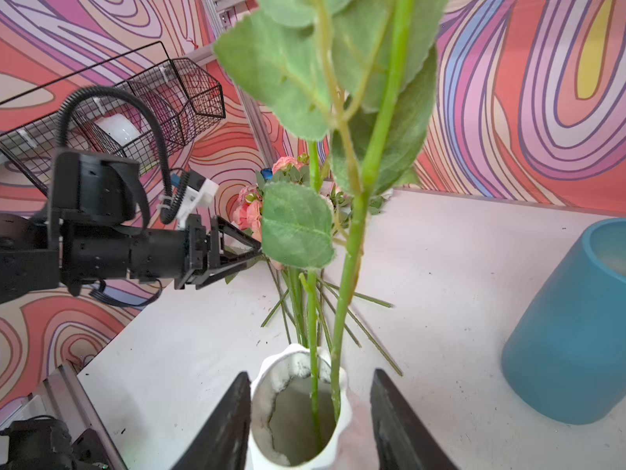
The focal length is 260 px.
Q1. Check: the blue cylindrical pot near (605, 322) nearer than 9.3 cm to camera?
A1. No.

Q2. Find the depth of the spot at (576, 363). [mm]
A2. Its depth is about 241 mm.

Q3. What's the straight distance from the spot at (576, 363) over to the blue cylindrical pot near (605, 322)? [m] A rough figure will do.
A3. I get 0.06 m.

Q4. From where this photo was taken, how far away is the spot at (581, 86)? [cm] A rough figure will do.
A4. Depth: 43 cm.

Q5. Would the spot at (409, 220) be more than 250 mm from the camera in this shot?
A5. Yes.

